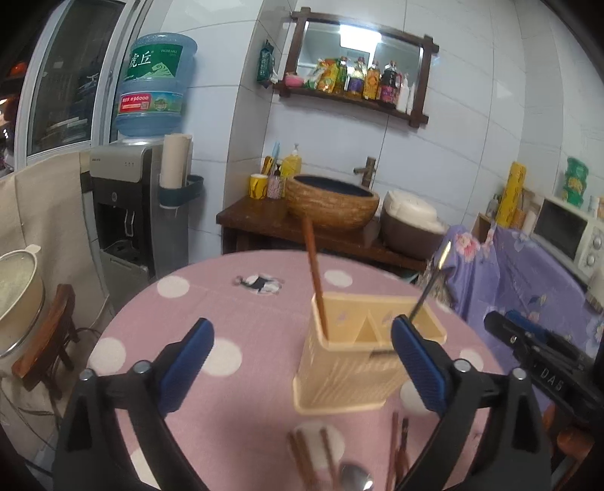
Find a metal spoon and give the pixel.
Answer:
(357, 478)

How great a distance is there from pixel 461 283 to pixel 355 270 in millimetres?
457

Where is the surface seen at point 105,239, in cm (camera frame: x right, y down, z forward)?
(-78.9, -5.7, 67.9)

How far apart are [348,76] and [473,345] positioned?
1.142 m

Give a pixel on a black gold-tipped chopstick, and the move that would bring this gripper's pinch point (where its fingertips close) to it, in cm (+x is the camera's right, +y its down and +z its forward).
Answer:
(430, 283), offset (15.2, 0.1, 11.2)

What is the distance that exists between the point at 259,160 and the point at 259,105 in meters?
0.299

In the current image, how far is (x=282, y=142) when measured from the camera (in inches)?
42.61

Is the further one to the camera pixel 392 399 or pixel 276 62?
pixel 276 62

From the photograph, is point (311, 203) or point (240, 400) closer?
point (240, 400)

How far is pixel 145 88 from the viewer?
454 millimetres

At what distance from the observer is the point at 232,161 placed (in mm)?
816

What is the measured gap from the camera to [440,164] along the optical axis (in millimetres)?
1004

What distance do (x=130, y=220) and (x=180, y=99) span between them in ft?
1.508

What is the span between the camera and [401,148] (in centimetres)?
101.4

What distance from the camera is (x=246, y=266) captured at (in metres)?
0.535

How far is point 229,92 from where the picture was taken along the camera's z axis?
2.141 ft

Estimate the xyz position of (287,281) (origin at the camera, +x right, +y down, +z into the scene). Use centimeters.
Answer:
(-3.2, 6.2, 51.5)

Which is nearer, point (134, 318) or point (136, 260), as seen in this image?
point (134, 318)

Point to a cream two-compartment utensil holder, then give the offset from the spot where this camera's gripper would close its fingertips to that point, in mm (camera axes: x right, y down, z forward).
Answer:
[351, 363], offset (45, 65, 61)

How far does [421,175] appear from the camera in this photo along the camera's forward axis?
105.3 centimetres

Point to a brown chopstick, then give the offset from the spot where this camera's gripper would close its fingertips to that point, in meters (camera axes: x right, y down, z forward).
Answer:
(315,280), offset (0.013, -0.009, 0.093)

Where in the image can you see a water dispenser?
[140, 212]

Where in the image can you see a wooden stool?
(49, 340)
